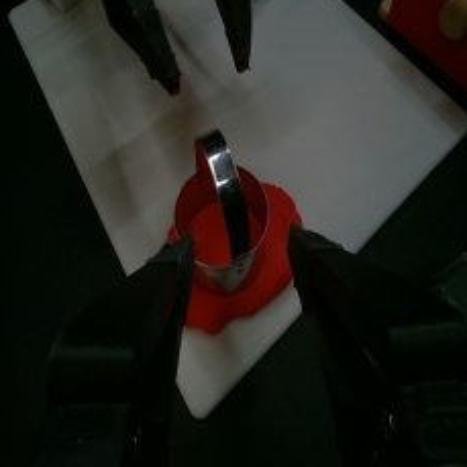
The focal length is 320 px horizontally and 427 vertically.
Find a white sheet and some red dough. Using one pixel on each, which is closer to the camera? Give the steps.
White sheet: pixel (351, 88), depth ≈ 27.0 cm
Red dough: pixel (270, 276), depth ≈ 20.8 cm
Depths: 20.8 < 27.0
Closer to the camera: red dough
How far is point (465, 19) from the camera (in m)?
0.214
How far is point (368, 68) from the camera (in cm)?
27.6
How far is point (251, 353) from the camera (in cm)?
19.9
